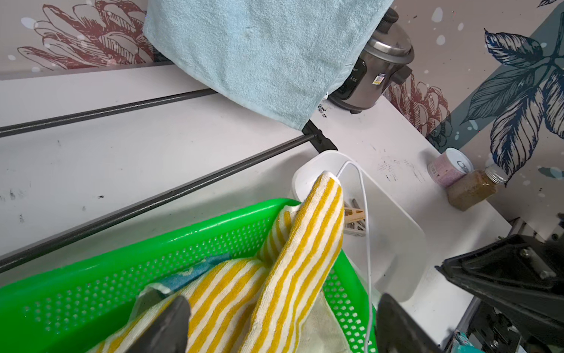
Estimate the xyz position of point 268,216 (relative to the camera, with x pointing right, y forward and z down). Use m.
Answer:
(-0.018, 0.341, 0.049)

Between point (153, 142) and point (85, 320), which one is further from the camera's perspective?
point (153, 142)

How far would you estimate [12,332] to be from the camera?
8.86 inches

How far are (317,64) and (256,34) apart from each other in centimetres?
10.5

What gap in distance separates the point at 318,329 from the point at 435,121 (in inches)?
26.94

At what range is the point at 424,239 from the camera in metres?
0.44

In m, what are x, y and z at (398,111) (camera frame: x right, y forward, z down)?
(0.364, 0.780, -0.191)

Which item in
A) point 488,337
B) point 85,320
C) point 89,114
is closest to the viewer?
point 85,320

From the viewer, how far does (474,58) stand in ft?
2.06

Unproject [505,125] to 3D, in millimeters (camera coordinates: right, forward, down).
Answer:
(562, 630, -121)

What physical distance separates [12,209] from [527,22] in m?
0.97

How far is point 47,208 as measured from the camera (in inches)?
13.12

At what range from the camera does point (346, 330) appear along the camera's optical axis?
0.32 meters

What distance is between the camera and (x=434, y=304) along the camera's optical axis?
452 mm

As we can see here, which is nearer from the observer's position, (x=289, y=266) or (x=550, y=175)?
(x=289, y=266)

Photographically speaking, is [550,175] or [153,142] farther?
[550,175]

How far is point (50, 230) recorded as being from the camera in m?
0.32

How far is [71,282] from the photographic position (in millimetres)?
232

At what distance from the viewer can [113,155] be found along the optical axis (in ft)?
1.31

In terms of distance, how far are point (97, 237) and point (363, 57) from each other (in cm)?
57.6

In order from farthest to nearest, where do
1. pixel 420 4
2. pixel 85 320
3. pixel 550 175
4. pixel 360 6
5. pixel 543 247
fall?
pixel 420 4, pixel 550 175, pixel 360 6, pixel 85 320, pixel 543 247

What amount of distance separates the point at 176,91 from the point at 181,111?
0.181 feet

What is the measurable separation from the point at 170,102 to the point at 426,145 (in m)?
0.68
